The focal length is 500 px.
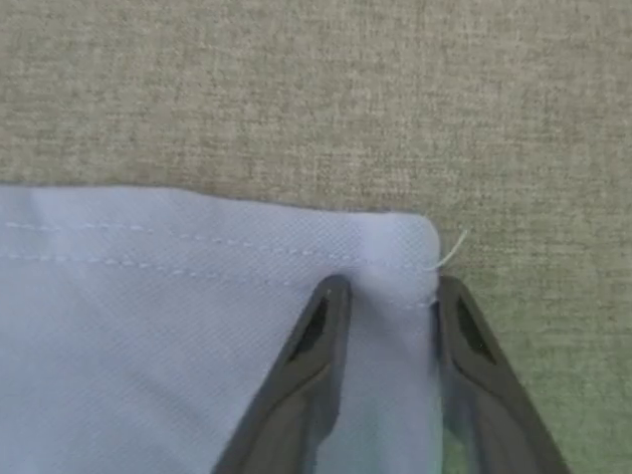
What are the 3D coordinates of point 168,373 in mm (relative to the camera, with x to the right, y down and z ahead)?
(-31, 29, 113)

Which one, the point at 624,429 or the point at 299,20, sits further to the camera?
the point at 299,20

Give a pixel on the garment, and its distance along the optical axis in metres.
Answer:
(3, 349), 0.118 metres

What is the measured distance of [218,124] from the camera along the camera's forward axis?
12.2 cm

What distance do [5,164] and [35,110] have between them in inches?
0.56

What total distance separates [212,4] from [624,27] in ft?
0.36

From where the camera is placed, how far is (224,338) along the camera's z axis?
0.373 ft

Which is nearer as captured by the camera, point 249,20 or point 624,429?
point 624,429

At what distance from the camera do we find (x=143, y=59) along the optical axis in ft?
0.42

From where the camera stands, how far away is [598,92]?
11.8 centimetres

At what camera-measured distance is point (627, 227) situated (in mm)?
113

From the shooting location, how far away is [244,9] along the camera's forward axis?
129 mm

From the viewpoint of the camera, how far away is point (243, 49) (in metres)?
0.13

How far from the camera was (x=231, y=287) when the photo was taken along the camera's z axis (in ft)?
0.38

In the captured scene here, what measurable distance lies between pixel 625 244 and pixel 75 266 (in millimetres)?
128

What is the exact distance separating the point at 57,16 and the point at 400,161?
93 mm

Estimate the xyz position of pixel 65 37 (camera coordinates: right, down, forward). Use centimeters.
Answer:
(-6.1, -4.9, 13.0)
